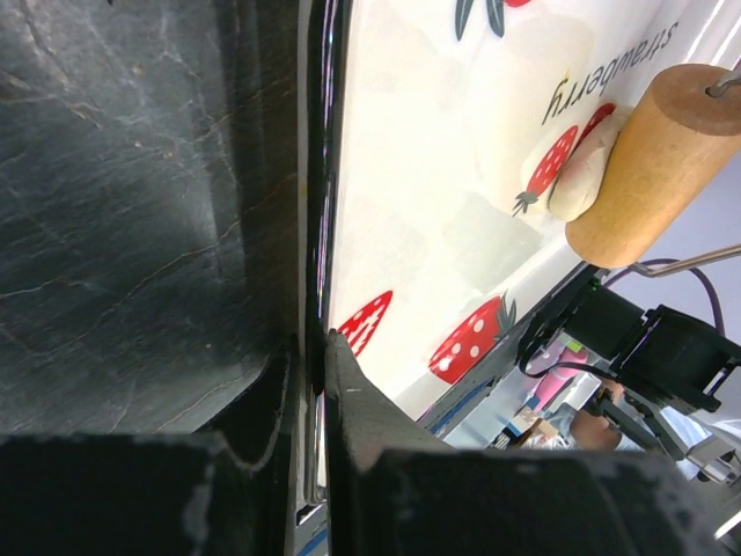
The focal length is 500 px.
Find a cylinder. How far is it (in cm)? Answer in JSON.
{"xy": [659, 161], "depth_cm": 20.2}
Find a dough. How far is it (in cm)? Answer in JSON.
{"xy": [584, 174], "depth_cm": 22.4}
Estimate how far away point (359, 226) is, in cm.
13.3
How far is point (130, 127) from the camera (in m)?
0.075
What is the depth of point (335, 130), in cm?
10.0
